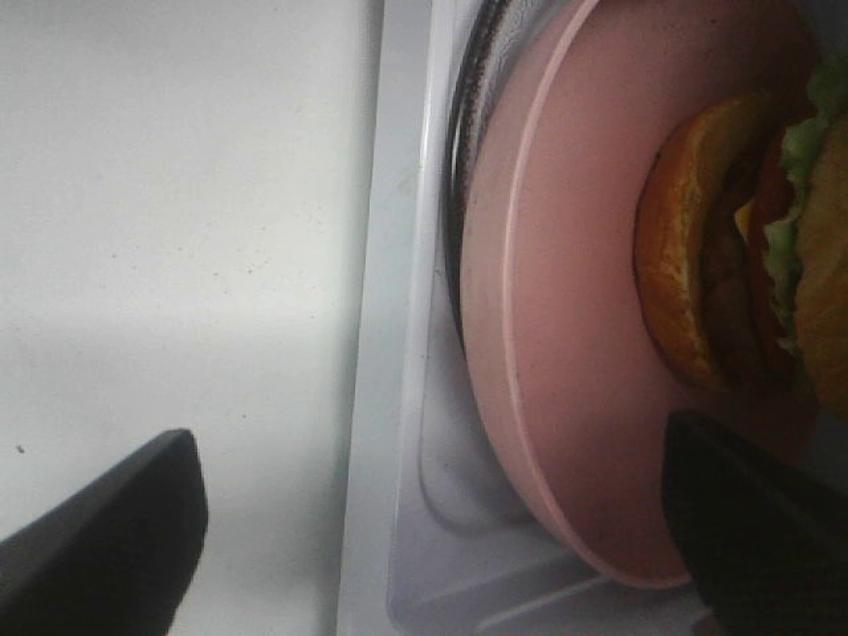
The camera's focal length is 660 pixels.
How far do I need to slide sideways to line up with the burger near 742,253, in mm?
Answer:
94 mm right
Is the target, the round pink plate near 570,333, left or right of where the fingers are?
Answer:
right
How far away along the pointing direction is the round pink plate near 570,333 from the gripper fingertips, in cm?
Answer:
9.4 cm
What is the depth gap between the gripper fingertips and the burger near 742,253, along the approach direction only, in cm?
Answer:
8.3 cm
